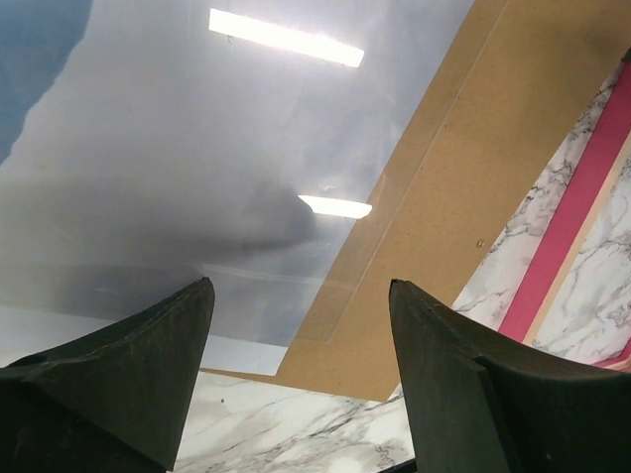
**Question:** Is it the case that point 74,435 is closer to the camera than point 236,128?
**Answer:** yes

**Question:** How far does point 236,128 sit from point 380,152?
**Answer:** 64 millimetres

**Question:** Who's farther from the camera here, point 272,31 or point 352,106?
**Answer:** point 352,106

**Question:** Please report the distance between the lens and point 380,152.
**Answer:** 166 millimetres

